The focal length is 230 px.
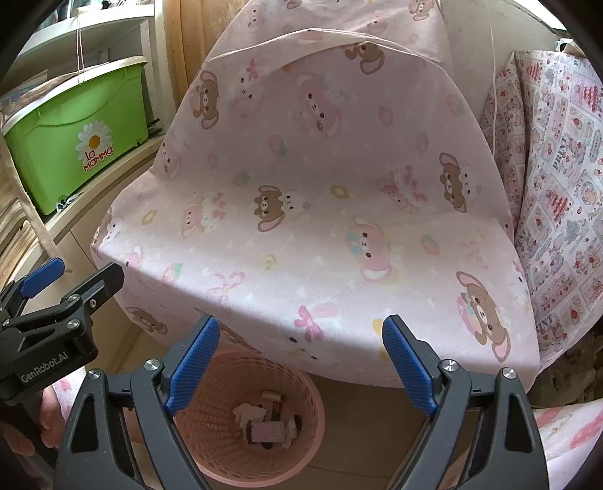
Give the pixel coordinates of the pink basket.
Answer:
(308, 426)

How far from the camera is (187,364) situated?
0.07 m

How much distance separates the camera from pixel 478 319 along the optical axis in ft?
0.51

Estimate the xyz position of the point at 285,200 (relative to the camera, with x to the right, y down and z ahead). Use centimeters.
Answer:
(-1.9, -6.6, 28.2)

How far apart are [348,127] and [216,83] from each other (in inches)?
8.51

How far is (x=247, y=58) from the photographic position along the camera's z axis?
0.711 feet

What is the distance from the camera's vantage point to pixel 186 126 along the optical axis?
29.8 centimetres

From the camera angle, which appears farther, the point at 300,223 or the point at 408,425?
the point at 408,425

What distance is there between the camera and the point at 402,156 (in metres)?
0.27

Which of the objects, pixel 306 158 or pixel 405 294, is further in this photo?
pixel 306 158

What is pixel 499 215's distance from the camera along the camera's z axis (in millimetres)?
256

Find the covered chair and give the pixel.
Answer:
(320, 211)

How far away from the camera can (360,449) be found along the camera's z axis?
0.37 metres

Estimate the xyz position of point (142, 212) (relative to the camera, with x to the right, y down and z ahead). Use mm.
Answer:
(-239, -63, 285)

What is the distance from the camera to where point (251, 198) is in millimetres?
290

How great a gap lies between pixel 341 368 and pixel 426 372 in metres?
0.13

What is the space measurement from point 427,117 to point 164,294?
0.38 m

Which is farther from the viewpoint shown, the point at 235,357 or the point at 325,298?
the point at 235,357

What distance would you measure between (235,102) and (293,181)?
0.485 ft
